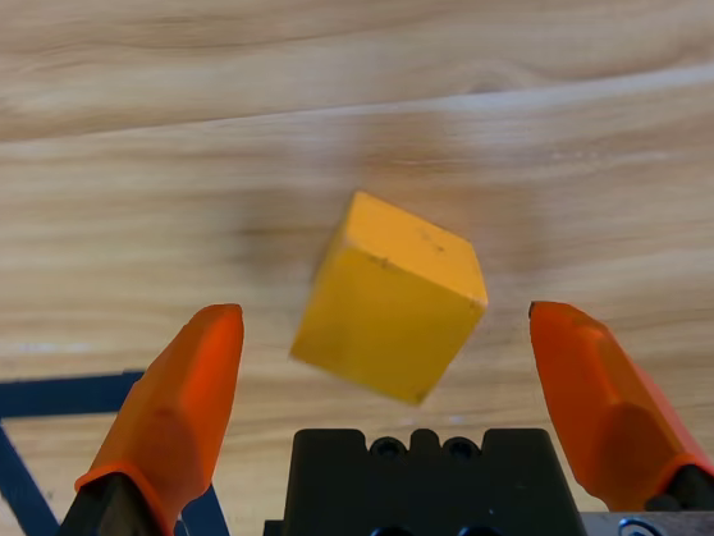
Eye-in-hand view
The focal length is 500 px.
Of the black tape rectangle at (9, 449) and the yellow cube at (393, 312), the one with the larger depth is the black tape rectangle.
